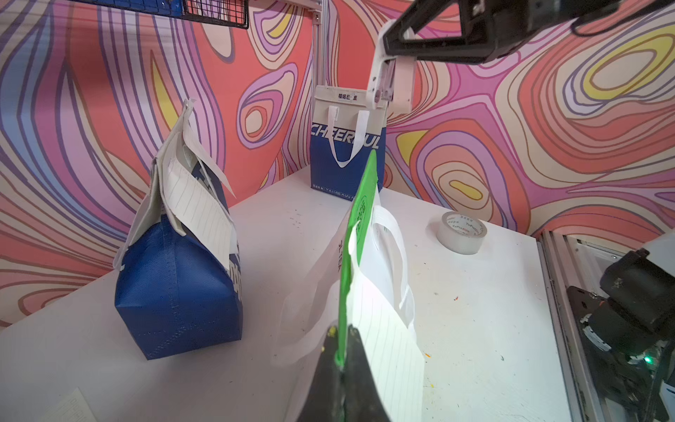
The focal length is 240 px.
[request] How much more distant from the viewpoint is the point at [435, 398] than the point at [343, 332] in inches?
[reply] approx. 8.4 inches
